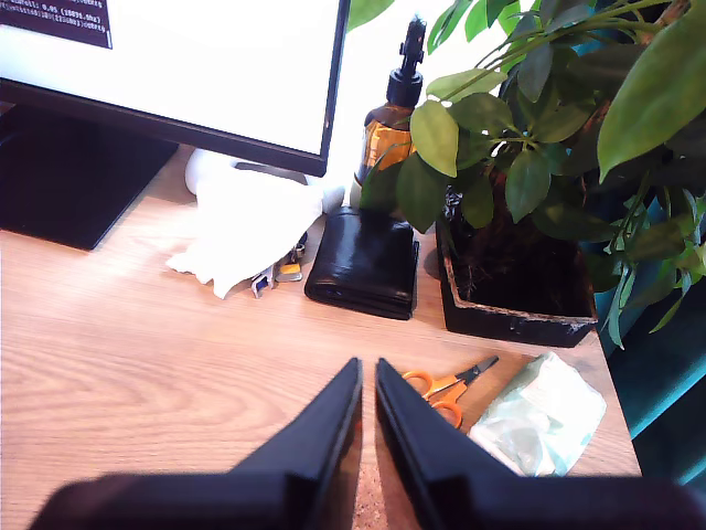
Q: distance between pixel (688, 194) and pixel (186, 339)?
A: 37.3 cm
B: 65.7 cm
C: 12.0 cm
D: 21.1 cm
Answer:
A
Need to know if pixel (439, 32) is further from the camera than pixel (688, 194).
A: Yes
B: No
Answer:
A
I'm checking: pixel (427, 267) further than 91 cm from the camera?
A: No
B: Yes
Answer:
A
